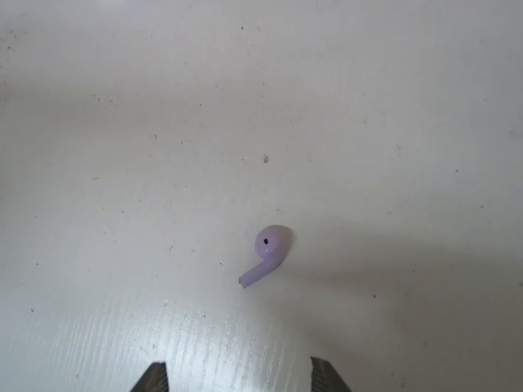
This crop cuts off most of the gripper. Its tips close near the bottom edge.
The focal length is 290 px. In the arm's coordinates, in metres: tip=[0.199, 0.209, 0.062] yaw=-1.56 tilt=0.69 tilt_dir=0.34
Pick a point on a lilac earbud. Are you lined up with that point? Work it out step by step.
Lilac earbud: at (270, 242)
Where the gripper would land if lowered vertically: (265, 342)
Gap right in the picture ~ 0.005 m
Gap up in the picture ~ 0.048 m
Picture right, in the arm's axes = (cos(yaw), sin(yaw)) = (cos(-1.56), sin(-1.56)) = (0.011, -1.000)
Picture up, in the arm's axes = (-sin(yaw), cos(yaw)) = (1.000, 0.011)
Move = gap right * picture right + gap up * picture up = 0.005 * (0.011, -1.000) + 0.048 * (1.000, 0.011) = (0.048, -0.004) m
New position = tip + move = (0.199, 0.209) + (0.048, -0.004) = (0.247, 0.205) m
Distance to move = sqrt(0.048**2 + (-0.004)**2) = 0.048 m
Lined up (within 0.02 m)? 0.048 >= 0.02, so no
